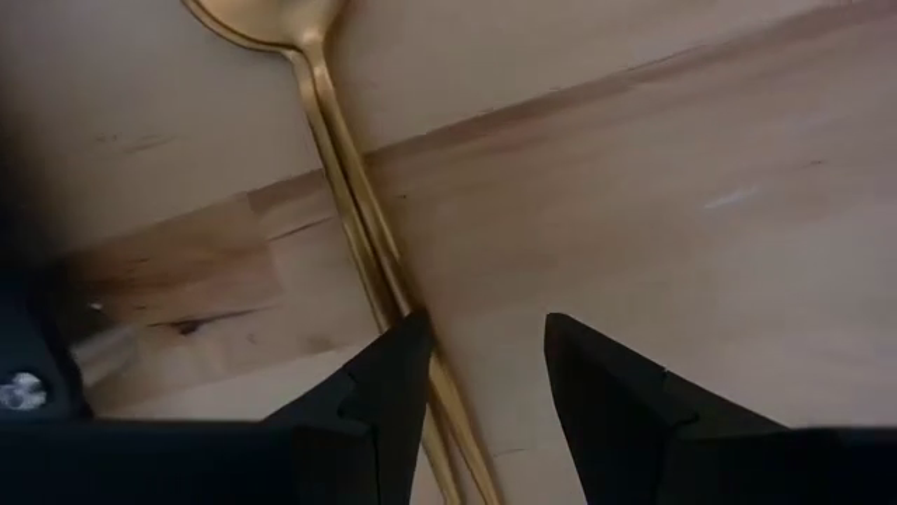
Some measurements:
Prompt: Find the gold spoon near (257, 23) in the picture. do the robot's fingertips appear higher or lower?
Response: Lower.

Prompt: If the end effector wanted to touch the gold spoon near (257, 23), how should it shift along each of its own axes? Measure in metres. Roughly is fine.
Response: 0.05 metres to the left, then 0.07 metres up, then 0.01 metres forward.

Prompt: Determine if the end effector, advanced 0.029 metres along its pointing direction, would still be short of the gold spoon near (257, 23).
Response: No.

